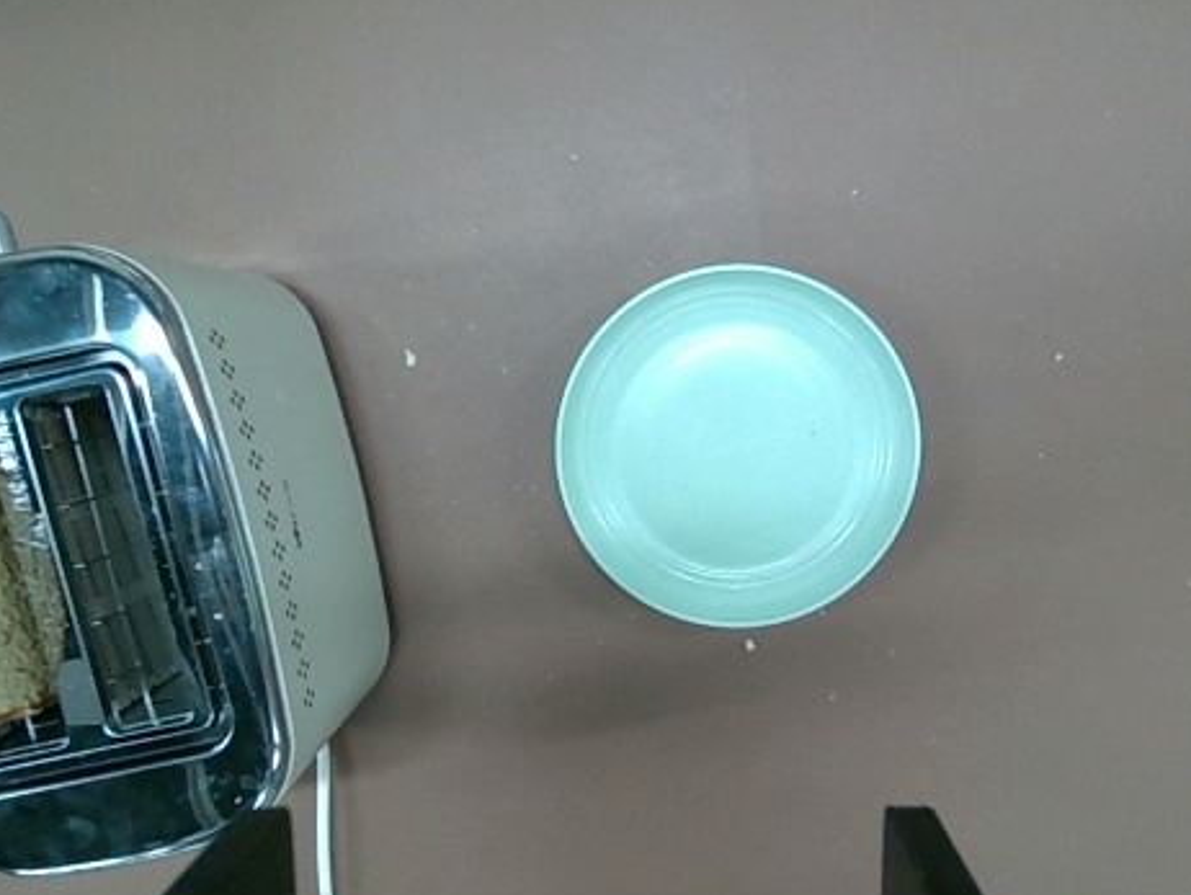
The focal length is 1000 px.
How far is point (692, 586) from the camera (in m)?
0.561
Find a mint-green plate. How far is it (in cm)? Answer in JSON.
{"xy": [741, 424], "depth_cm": 55.8}
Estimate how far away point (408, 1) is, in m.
0.539
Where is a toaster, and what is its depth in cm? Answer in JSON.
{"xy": [150, 406], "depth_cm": 38.1}
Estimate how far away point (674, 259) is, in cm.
55.5
